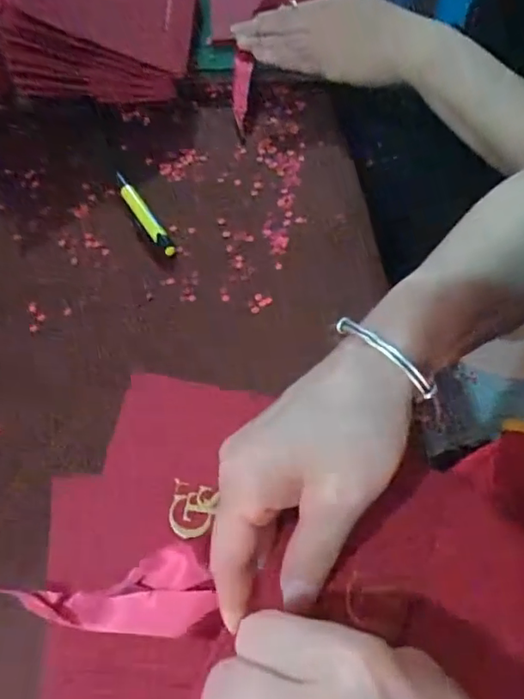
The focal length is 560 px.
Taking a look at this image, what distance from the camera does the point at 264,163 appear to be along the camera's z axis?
1.451ft

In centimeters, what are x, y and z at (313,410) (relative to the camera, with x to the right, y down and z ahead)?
(1.9, 2.3, 21.0)

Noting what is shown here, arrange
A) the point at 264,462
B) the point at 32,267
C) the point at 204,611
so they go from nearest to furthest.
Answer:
the point at 264,462 → the point at 204,611 → the point at 32,267

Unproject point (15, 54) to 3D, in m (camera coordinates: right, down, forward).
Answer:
(-0.193, -0.232, 0.439)

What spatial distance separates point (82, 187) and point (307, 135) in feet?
0.600

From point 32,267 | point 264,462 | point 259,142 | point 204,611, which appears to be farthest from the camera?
point 259,142

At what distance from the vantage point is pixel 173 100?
1.505 ft

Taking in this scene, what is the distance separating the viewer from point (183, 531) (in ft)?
0.881

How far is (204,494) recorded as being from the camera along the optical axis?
0.277 m

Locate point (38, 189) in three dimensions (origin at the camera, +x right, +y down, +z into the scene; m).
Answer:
(-0.176, -0.126, 0.440)

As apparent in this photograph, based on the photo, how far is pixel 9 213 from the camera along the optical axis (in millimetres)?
421

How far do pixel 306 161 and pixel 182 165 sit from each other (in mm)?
97

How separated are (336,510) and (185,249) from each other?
0.242 metres

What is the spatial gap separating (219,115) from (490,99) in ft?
0.741

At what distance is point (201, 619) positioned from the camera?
234 mm

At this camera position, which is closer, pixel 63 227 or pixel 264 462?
pixel 264 462

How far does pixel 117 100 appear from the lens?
45.8cm

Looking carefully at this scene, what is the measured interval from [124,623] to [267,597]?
6.0 cm

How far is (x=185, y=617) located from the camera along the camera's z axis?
0.770 ft

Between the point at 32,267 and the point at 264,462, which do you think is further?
the point at 32,267

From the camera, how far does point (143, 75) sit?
443mm

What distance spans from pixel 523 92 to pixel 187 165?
0.285m

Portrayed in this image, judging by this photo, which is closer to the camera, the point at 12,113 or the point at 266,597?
the point at 266,597
